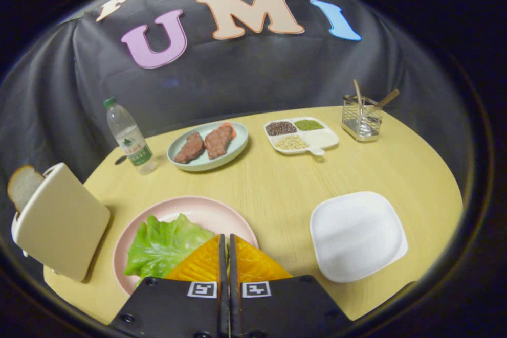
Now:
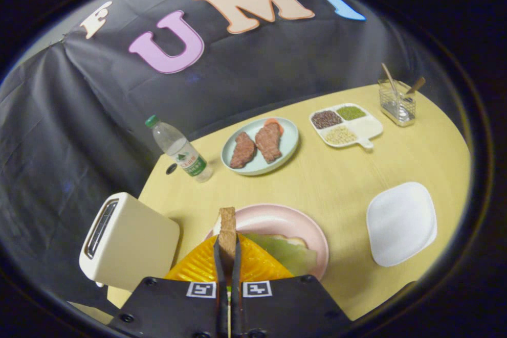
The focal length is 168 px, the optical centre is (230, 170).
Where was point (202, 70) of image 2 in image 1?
[177, 70]
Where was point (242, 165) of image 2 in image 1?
[186, 161]
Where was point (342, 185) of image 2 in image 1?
[284, 188]
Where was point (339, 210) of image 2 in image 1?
[279, 213]
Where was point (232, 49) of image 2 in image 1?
[211, 54]
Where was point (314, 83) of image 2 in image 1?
[281, 97]
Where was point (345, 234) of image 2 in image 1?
[283, 240]
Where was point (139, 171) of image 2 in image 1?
[91, 158]
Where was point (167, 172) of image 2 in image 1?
[116, 163]
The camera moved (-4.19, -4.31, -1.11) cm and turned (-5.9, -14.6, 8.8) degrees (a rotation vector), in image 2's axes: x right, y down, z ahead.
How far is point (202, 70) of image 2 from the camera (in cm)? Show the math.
Match in image 1: (177, 70)
Lens distortion: too large to triangulate
Estimated depth ≈ 55.1 cm
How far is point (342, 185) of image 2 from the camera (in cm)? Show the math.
Match in image 1: (284, 188)
Lens distortion: too large to triangulate
Estimated depth ≈ 26.4 cm
